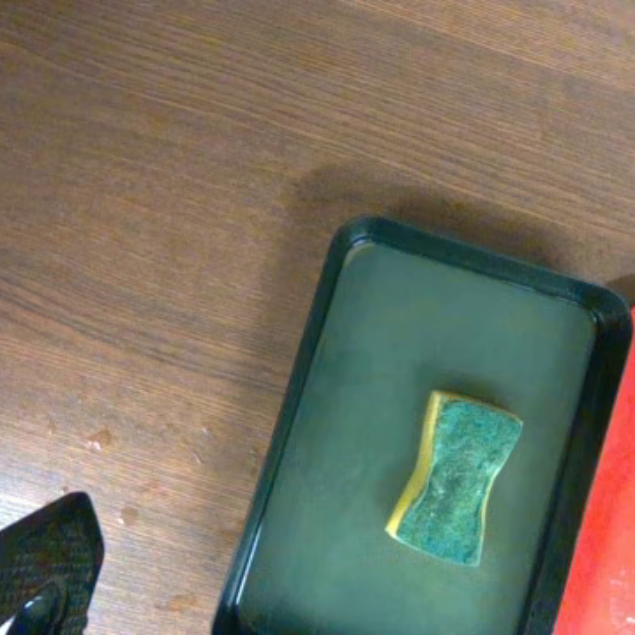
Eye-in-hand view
Input: The sponge would vanish from the frame earliest under a pan in which direction, left or right?
Output: left
Input: Starting from the centre of the picture, which direction leads toward the sponge, right or left?
Output: right
